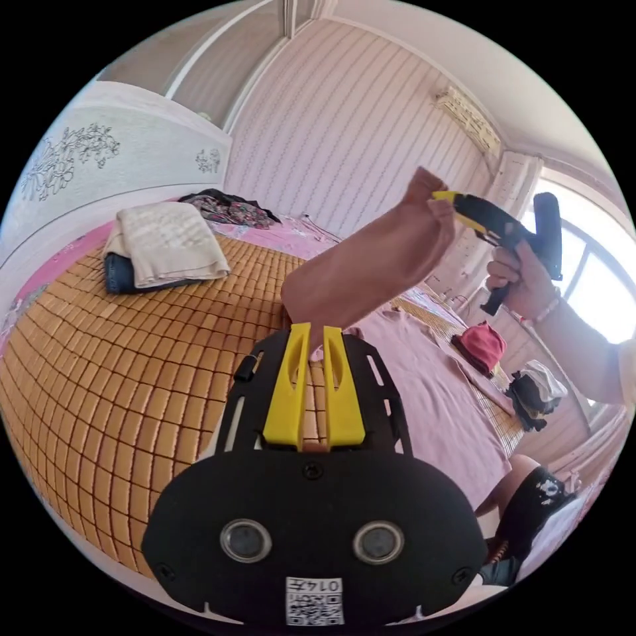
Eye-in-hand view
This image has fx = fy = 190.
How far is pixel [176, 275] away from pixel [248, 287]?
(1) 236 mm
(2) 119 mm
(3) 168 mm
3
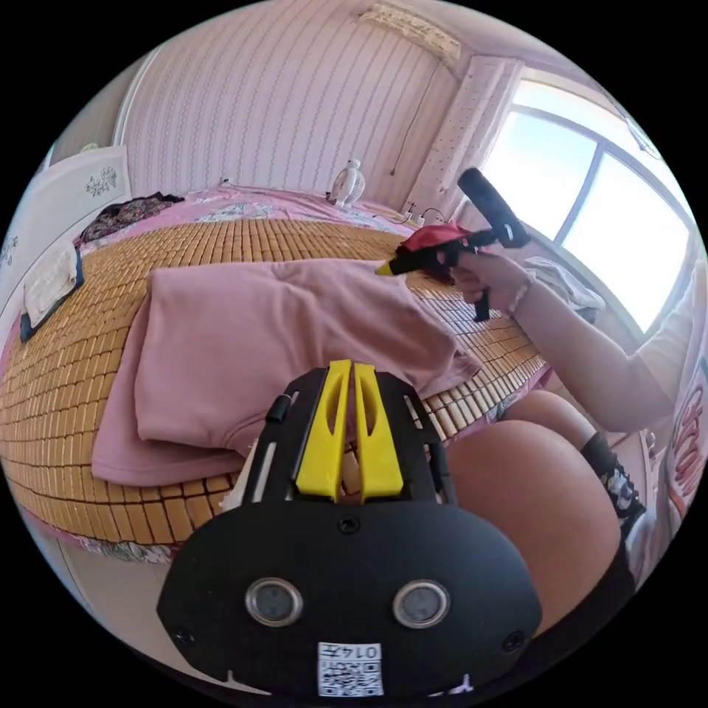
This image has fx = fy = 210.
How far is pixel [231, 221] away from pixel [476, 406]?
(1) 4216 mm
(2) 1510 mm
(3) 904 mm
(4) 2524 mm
3
